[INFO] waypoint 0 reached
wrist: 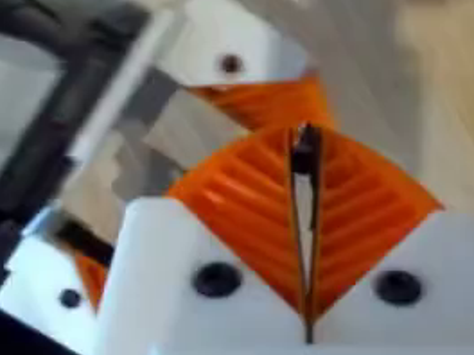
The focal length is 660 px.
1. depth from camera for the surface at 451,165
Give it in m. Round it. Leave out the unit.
0.45
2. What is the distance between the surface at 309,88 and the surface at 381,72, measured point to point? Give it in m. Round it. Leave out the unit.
0.18
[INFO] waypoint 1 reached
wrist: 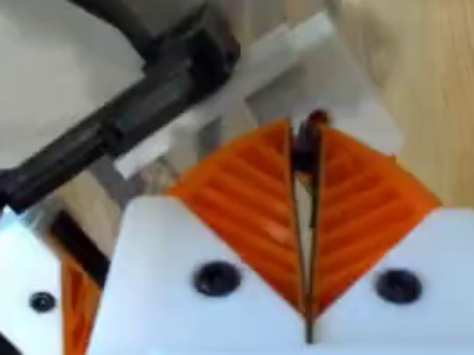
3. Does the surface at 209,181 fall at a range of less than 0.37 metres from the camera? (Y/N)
Y
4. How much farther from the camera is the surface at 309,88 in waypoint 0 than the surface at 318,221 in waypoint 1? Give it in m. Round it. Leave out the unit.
0.10
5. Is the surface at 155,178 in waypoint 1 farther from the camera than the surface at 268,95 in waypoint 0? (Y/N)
Y
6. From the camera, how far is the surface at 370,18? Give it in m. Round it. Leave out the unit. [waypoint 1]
0.39
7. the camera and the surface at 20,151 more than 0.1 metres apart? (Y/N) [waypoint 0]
Y
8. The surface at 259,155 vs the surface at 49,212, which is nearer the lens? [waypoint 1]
surface at 259,155
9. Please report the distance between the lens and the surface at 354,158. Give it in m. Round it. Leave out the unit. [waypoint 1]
0.18
